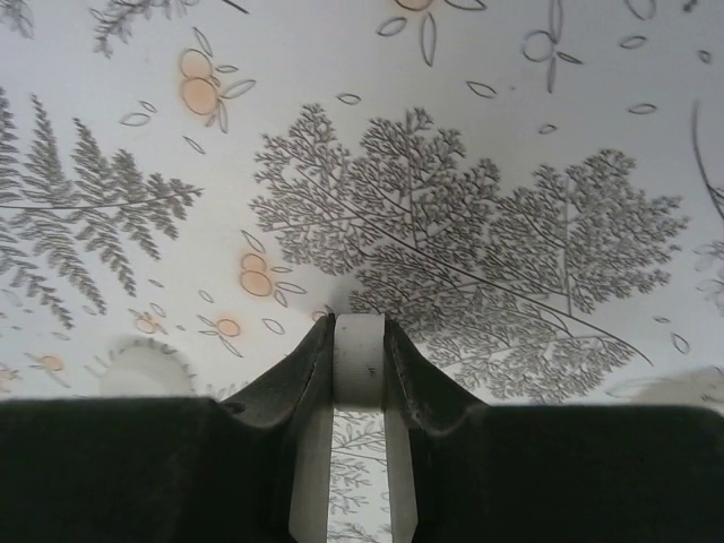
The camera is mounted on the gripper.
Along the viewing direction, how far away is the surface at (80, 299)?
Roughly 0.165 meters.

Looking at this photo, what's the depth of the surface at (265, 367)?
Estimated at 0.169 meters.

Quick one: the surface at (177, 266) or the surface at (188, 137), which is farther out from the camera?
I think the surface at (177, 266).

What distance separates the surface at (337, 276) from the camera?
Roughly 0.143 meters.

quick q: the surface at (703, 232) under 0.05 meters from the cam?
no

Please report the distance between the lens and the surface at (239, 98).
Roughly 0.119 meters.

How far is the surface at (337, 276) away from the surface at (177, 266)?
Just about 0.056 meters.

